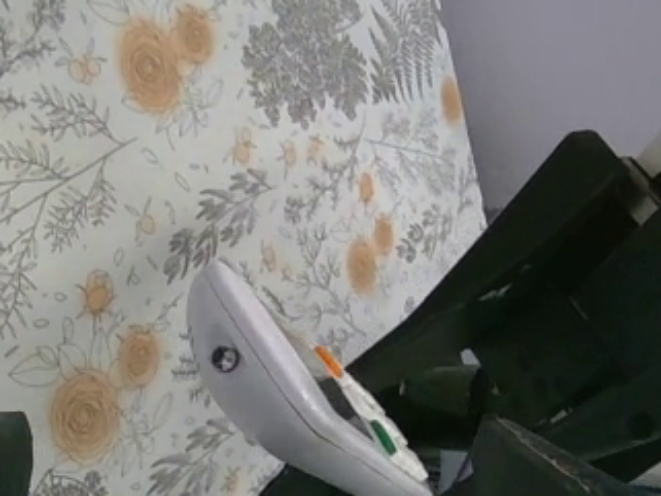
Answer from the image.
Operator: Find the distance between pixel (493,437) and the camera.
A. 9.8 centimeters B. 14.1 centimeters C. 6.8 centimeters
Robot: B
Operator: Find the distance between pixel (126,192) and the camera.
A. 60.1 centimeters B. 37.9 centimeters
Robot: B
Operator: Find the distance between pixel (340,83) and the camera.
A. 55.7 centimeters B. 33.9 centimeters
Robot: A
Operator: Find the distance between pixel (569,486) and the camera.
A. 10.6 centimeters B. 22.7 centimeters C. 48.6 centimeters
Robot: A
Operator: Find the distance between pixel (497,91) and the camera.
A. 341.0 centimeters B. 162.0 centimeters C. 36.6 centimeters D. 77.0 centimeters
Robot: D
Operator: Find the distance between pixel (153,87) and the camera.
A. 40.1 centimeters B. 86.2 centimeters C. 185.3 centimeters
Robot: A
